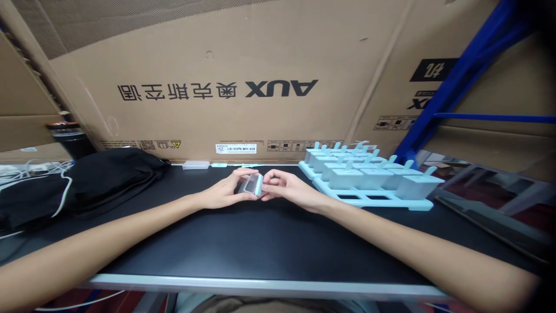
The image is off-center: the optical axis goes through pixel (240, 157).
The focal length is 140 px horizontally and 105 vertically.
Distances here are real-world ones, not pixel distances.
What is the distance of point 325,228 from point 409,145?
0.486 metres

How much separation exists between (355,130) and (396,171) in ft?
0.673

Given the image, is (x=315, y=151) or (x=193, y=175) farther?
(x=193, y=175)

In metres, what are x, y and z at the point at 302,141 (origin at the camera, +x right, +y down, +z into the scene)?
(0.213, -0.071, 0.472)

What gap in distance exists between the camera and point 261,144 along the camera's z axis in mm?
478

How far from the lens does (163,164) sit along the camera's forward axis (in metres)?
0.457

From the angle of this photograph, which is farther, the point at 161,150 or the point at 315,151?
the point at 161,150

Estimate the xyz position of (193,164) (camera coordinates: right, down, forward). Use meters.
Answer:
(-0.169, 0.034, 0.504)

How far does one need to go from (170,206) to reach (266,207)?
193 millimetres

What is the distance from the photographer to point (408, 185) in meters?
0.286

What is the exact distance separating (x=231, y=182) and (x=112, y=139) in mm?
525

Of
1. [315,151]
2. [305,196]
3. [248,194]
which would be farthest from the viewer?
[315,151]

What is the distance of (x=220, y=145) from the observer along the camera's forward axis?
490 mm

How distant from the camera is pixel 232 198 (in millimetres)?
276

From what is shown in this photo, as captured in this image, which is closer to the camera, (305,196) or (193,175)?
(305,196)

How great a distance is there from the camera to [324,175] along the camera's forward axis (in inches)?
14.36

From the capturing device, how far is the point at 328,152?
0.384 m

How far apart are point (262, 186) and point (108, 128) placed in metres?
0.586

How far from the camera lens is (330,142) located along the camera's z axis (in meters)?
0.466

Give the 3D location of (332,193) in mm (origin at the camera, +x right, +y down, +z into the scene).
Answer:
(216, 112, 323)

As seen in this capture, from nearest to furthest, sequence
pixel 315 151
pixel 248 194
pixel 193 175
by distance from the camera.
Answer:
pixel 248 194
pixel 315 151
pixel 193 175

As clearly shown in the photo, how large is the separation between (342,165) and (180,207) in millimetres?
381

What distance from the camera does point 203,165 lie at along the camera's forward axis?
1.650ft
